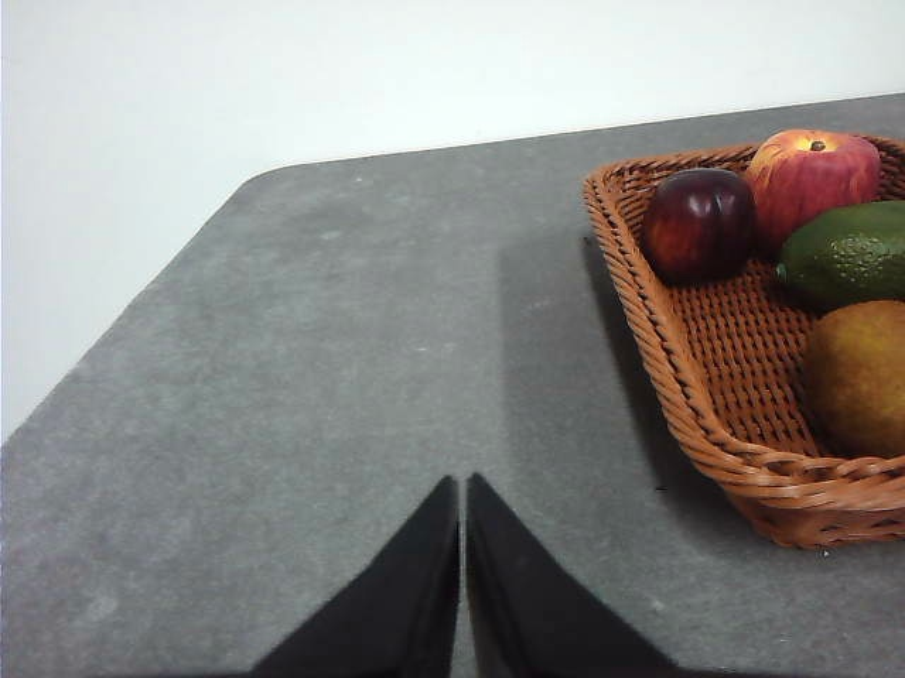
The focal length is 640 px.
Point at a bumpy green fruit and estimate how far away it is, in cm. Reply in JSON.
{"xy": [847, 253], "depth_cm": 30.9}
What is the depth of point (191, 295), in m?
0.476
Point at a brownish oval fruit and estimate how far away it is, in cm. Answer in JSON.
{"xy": [857, 376], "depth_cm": 23.7}
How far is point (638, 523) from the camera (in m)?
0.253
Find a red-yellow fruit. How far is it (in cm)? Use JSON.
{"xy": [815, 170], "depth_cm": 34.3}
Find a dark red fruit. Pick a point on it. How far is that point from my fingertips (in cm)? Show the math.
Where the fingertips would meet: pixel (468, 493), depth ≈ 12.3 cm
Dark red fruit: pixel (697, 223), depth ≈ 34.8 cm
Ahead = object depth − fingertip depth = 34.8 − 12.3 = 22.5 cm
Right of the fingertips ≈ 12.6 cm
Down from the fingertips ≈ -9.2 cm
Distance = √(ahead² + right² + down²) = √(22.5² + 12.6² + (-9.2)²) = 27.4 cm
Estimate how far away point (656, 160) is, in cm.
42.1
